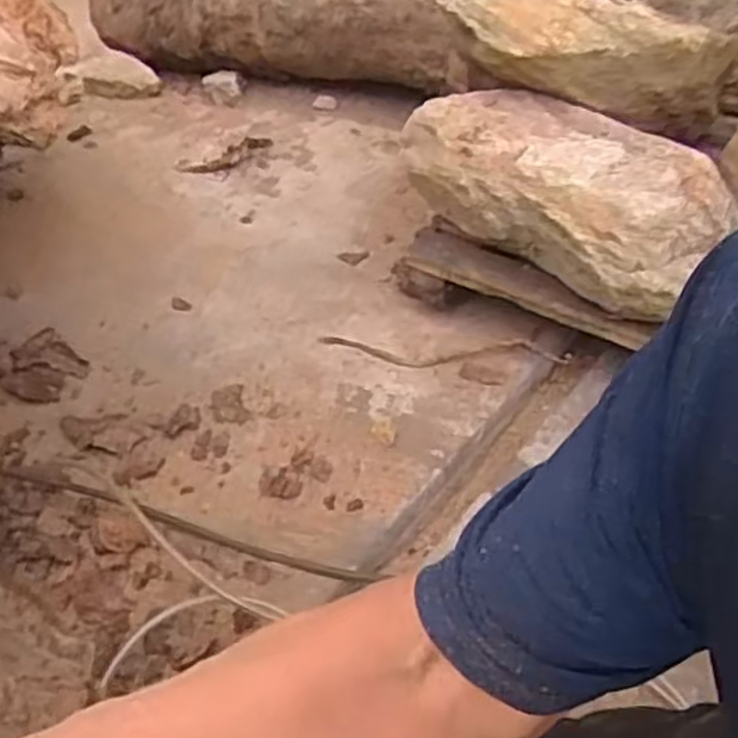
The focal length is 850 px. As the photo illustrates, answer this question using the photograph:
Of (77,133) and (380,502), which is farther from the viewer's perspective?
(77,133)

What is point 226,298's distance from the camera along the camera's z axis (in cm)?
149.6

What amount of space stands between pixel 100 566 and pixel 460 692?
0.79 m

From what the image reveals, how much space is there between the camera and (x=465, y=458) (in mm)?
1167

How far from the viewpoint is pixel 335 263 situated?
1.54 meters

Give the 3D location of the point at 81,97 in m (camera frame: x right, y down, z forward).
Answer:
(-0.766, -0.725, 2.260)

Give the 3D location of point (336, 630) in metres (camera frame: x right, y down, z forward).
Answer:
(-0.014, 0.114, 0.369)

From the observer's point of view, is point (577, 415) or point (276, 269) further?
point (276, 269)

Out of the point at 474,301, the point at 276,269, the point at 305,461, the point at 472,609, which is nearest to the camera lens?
the point at 472,609

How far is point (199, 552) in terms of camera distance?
1.07 metres

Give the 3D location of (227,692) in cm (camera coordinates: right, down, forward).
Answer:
(-5.8, 13.2, 34.7)

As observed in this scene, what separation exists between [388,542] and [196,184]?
1.08 m

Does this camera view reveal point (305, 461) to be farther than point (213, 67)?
No

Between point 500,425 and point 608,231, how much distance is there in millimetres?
316

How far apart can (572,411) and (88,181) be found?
1249 mm

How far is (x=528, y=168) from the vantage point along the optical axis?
1.15m

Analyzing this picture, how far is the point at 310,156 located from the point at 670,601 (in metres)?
1.69

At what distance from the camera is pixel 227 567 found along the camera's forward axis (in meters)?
1.05

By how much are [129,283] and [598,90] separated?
87.2cm

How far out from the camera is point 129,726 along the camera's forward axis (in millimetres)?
333

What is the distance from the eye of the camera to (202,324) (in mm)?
1456

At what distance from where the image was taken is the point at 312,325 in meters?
1.41

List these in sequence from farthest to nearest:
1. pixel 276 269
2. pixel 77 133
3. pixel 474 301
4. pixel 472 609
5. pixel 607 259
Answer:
pixel 77 133, pixel 276 269, pixel 474 301, pixel 607 259, pixel 472 609
